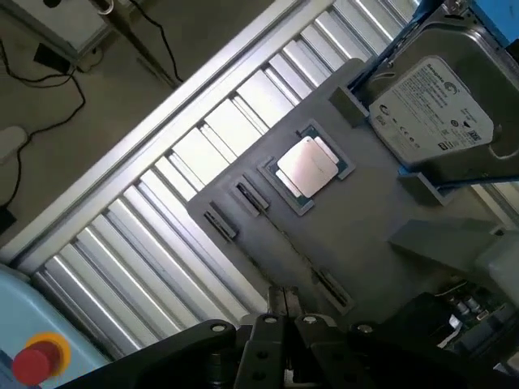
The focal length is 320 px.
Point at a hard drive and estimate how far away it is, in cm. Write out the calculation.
Position in the image: (440, 99)
Edges: (400, 36), (508, 180)
Size in pixels = √((508 - 400)² + (180 - 36)²) = 180 px
True size ≈ 10.5 cm
Distance from the camera = focal length · true size / size in pixels = 320 · 10.5 / 180 = 18.7 cm
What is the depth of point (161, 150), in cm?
29.1
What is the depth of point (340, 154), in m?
0.274
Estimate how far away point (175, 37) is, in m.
1.088
